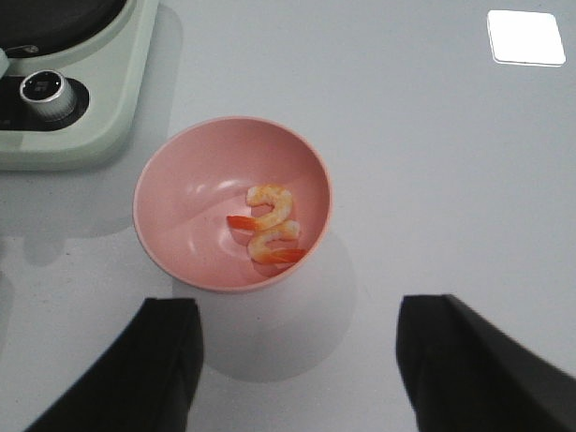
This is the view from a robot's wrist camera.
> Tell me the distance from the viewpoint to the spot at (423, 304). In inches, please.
~4.0 inches
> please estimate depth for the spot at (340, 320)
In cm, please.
~33.6 centimeters
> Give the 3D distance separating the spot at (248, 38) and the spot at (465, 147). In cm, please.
~23.7 centimeters
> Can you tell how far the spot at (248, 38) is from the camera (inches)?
~18.3 inches
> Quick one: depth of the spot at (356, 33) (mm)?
~468 millimeters
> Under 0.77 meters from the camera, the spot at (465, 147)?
yes
